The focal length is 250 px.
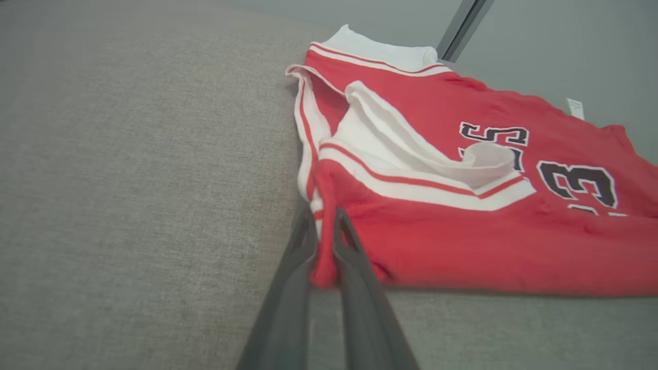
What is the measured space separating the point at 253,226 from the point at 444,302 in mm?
106

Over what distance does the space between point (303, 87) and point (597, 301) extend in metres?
0.244

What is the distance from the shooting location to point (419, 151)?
157 mm

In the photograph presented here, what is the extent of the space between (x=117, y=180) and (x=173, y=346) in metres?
0.086

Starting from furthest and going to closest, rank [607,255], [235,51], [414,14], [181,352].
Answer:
[414,14]
[235,51]
[607,255]
[181,352]

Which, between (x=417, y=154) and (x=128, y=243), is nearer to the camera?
(x=128, y=243)

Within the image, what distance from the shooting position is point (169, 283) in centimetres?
10.9

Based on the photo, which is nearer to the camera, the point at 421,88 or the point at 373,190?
the point at 373,190

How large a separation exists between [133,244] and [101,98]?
0.110 metres

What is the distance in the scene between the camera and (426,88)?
0.780 ft

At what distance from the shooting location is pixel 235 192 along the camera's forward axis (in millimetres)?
138

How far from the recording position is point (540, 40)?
1.914 feet

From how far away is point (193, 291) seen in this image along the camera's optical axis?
0.359 feet

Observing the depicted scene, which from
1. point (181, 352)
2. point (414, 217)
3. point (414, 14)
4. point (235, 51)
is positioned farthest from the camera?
point (414, 14)

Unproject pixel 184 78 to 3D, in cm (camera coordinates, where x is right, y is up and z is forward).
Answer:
(-10.5, 7.4, 18.5)

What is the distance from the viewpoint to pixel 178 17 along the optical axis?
0.813 ft

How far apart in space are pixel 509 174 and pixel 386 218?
97mm

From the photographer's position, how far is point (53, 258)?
0.103 metres

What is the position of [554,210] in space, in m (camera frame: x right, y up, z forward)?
(0.153, -0.021, 0.165)

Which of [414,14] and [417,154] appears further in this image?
[414,14]

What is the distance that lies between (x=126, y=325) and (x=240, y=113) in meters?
0.130

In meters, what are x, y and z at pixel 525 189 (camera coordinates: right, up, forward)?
(0.126, -0.006, 0.158)

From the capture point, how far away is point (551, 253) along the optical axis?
14.2cm
